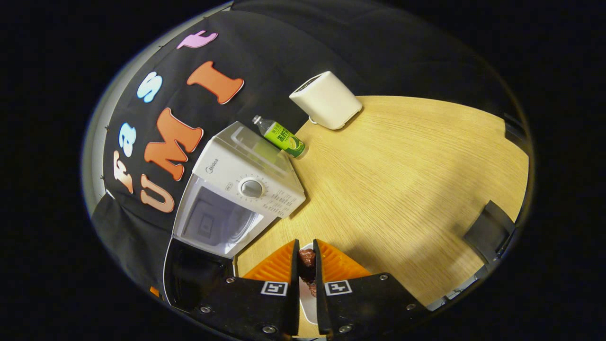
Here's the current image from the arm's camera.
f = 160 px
closest to cam between the green bottle at (279,137) and the point at (294,266)?
Answer:
The point at (294,266) sits closer.
I want to know how far the cream toaster at (327,101) is from the point at (433,185). Measure in mm.
Answer:
316 millimeters
From the camera's viewpoint, is the microwave oven at (236,189) closer in than the point at (433,185)? Return a boolean.
Answer:
False
